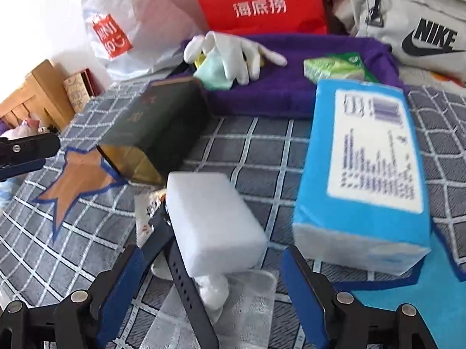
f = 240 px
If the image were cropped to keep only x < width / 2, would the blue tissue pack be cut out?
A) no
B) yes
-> B
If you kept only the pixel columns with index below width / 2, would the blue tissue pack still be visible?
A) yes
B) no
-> B
